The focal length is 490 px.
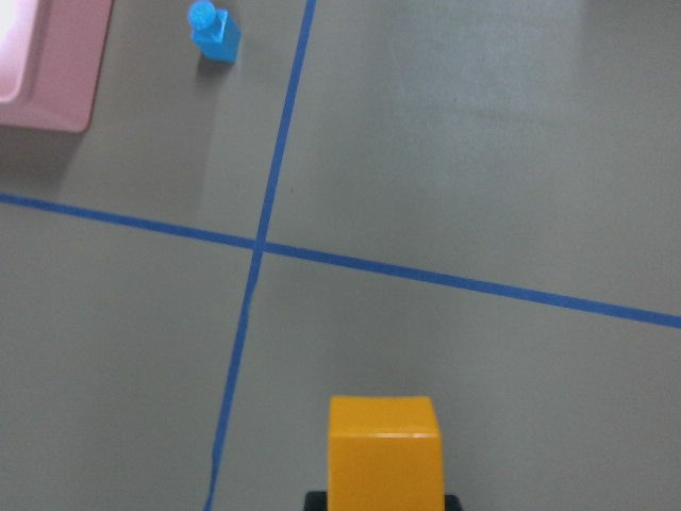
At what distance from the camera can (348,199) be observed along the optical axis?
461 mm

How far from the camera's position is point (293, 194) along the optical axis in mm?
469

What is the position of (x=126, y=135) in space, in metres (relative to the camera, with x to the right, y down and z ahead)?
(-0.219, -0.120, 0.500)

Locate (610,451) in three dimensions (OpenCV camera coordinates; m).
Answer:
(0.226, 0.166, 0.411)

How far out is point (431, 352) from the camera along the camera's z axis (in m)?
0.438

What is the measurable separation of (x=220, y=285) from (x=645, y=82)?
42.7 cm

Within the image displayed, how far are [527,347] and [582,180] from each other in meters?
0.155

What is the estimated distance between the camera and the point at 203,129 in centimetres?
48.8

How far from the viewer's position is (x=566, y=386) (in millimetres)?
419

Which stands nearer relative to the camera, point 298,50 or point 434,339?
point 434,339

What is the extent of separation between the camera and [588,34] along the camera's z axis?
44.2 centimetres

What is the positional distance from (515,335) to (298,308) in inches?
7.69

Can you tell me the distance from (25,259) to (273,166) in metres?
0.277

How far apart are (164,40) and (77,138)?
0.445 feet

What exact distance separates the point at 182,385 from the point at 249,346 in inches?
2.98

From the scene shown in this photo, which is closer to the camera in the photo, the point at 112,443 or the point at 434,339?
the point at 434,339

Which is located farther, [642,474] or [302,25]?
[302,25]

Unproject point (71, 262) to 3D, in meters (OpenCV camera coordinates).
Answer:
(-0.272, 0.009, 0.496)

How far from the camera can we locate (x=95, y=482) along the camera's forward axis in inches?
18.56

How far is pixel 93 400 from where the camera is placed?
47.9 cm

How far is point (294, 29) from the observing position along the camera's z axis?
0.484 metres
